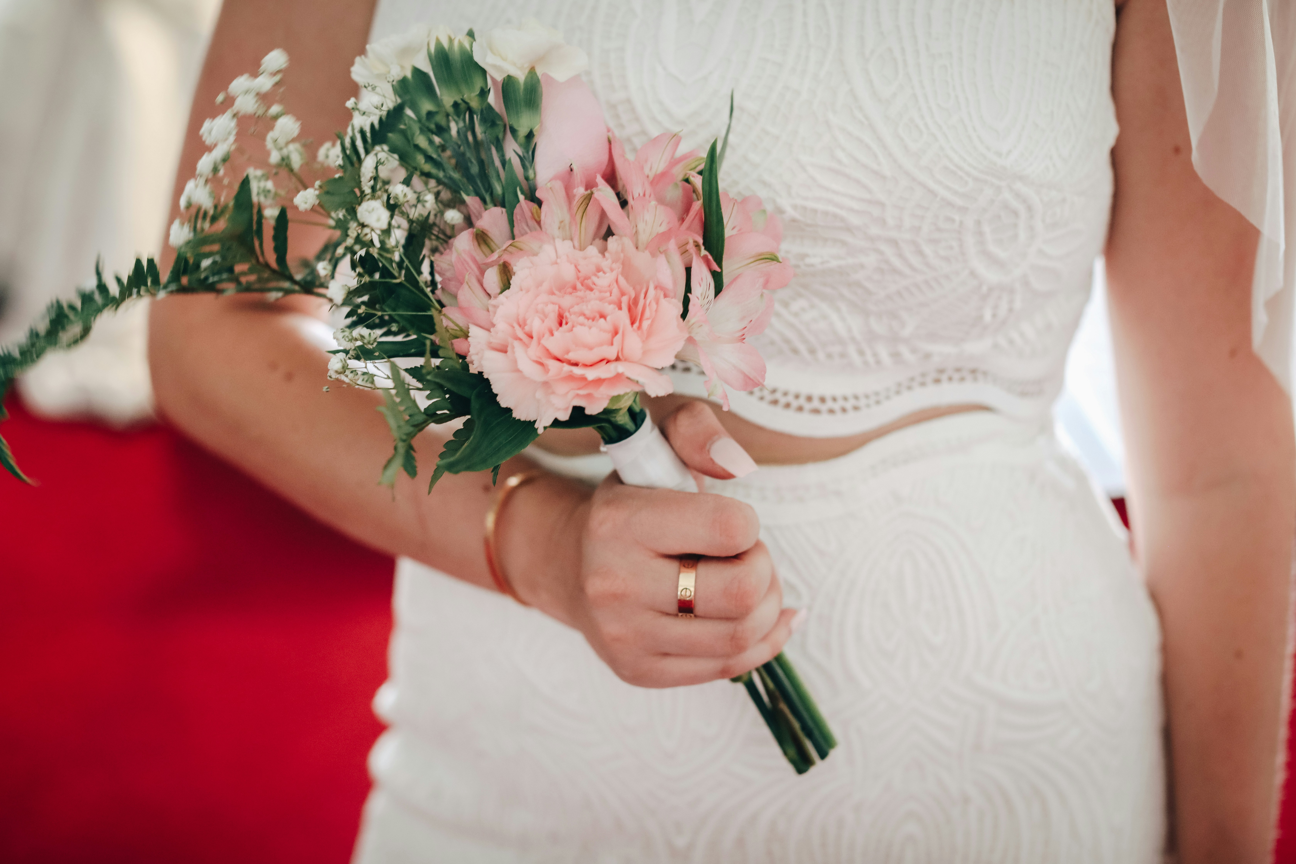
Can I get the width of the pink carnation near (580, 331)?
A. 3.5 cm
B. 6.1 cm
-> B
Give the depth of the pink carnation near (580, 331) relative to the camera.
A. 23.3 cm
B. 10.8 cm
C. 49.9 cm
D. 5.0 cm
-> A
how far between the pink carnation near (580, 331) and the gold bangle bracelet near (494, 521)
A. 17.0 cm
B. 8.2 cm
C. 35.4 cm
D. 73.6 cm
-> A
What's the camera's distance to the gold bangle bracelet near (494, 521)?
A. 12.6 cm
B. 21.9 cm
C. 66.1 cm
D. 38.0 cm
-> D
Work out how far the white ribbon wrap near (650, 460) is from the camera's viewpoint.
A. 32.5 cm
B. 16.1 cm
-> A
